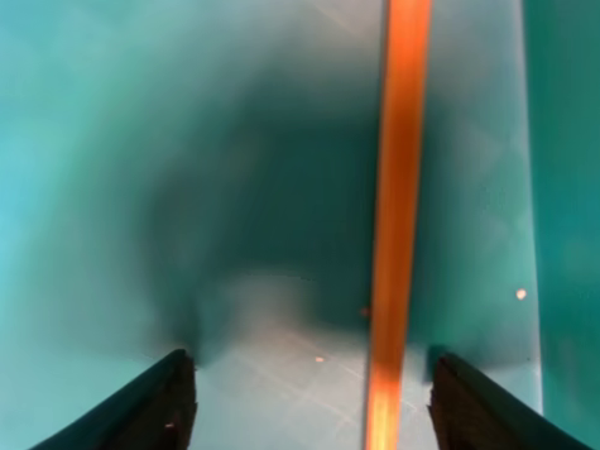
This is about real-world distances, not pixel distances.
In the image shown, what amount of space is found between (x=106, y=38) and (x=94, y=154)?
0.081ft

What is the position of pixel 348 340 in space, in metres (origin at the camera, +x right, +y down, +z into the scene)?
(0.012, 0.028, 0.100)

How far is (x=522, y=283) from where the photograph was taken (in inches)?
3.62

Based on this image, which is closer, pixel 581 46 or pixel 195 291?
pixel 581 46

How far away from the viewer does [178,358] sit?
89mm

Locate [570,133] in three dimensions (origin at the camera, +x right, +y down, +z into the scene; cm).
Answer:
(5.1, -1.7, 7.5)

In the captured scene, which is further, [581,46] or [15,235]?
[15,235]

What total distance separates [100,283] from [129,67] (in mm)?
51

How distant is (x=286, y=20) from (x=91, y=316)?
0.084 metres

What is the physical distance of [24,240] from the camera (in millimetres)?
100

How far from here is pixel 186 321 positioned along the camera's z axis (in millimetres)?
102

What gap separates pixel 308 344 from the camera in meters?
0.101

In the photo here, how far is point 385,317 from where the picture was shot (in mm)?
95

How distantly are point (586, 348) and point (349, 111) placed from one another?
0.071 meters

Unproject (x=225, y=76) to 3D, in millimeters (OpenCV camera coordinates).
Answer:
(-15, -31, 86)

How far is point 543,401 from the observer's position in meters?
0.099

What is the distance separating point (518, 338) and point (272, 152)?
7.2cm

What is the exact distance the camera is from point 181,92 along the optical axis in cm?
8.7

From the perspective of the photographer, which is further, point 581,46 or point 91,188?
point 91,188

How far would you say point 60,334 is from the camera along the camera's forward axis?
0.106 m

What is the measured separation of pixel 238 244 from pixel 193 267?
0.012m
